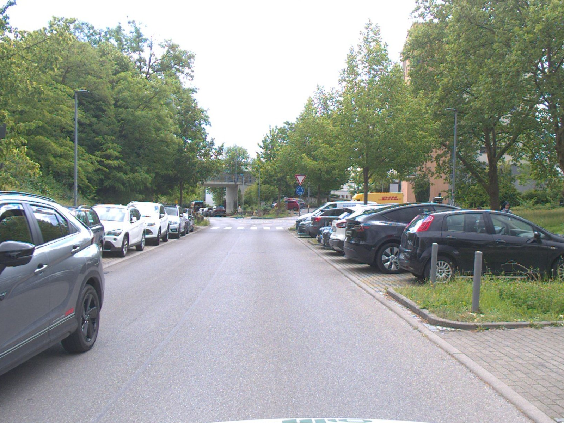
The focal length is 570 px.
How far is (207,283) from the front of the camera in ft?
39.9

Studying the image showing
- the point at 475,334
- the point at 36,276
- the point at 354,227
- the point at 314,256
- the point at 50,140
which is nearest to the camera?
the point at 36,276

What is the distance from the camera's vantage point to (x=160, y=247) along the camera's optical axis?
2319 cm

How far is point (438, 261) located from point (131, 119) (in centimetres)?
2720

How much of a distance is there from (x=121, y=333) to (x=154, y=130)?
98.8 feet

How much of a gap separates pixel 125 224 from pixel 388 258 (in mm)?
9031

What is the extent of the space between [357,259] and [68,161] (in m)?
21.2

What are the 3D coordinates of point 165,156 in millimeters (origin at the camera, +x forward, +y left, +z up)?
(39489, 8001, 3602)

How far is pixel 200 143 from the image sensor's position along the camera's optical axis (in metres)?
38.4

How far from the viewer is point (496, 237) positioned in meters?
11.0

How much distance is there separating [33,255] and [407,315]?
203 inches

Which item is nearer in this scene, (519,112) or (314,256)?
(314,256)

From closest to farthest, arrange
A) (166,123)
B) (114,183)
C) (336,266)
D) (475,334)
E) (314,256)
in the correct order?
1. (475,334)
2. (336,266)
3. (314,256)
4. (114,183)
5. (166,123)

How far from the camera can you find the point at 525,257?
10976 millimetres

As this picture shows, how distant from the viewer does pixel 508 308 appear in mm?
7806

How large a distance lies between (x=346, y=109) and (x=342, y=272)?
10.5 m

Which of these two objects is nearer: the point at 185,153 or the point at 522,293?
the point at 522,293

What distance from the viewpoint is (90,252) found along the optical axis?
6343 mm

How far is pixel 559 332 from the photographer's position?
678 cm

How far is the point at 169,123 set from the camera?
37680mm

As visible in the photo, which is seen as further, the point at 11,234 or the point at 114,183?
the point at 114,183

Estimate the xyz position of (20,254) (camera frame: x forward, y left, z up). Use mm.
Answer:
(5311, 2407, -377)

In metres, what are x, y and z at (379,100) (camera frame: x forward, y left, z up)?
(24.68, -4.26, 4.62)
